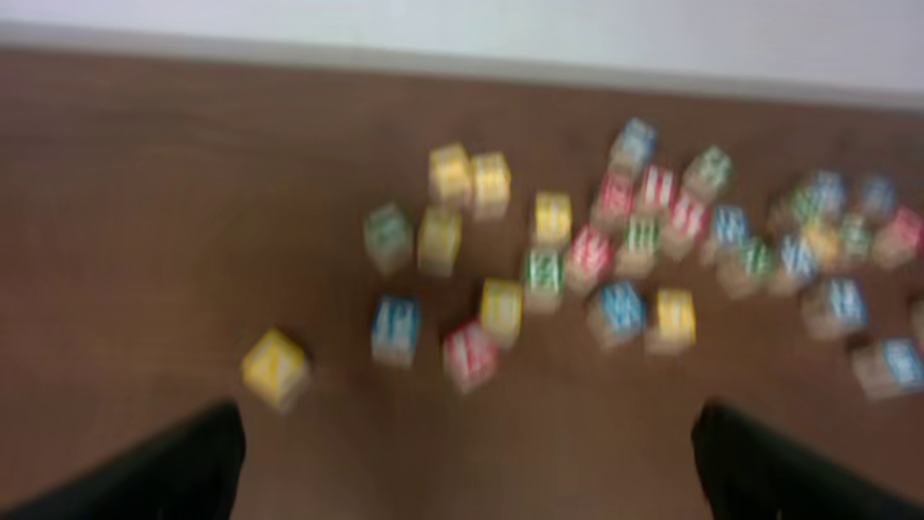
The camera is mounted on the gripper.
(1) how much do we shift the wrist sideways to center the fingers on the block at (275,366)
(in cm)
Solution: Left: 12.8 cm
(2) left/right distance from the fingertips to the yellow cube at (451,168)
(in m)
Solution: Left: 0.012 m
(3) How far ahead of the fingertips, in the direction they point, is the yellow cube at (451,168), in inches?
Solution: 13.1 in
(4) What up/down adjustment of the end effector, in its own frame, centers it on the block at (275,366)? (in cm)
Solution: Down: 13.0 cm
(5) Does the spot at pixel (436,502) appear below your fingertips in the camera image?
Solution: Yes
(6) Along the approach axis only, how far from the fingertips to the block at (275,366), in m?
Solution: 0.180 m
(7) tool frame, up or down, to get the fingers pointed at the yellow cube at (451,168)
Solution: Down
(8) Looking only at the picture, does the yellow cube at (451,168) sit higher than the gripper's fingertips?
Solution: Yes
